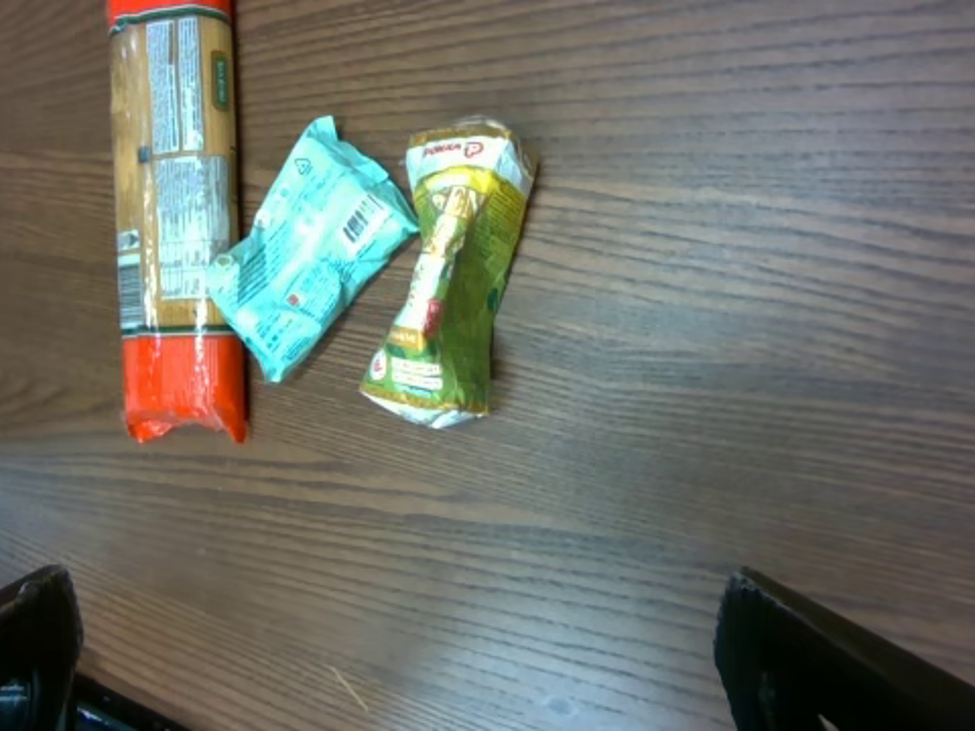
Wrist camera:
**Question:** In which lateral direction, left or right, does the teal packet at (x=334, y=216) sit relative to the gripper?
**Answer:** I'm going with left.

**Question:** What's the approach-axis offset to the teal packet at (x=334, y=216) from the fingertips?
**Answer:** 26.9 cm.

